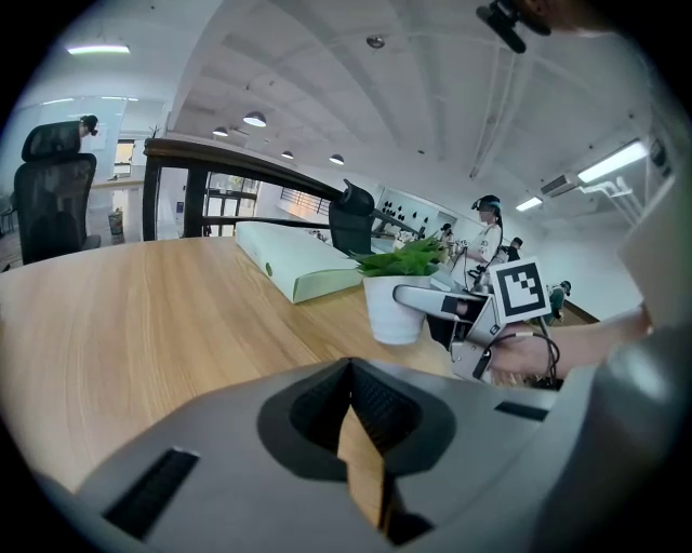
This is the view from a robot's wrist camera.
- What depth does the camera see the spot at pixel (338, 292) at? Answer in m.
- 0.398 metres
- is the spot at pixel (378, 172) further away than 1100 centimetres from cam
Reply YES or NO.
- NO
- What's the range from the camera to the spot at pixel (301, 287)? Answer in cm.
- 28.6 centimetres
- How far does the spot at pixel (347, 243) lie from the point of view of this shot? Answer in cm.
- 88.3 centimetres
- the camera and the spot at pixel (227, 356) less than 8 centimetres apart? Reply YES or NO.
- NO
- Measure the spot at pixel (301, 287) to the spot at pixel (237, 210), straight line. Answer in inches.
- 335.0 inches
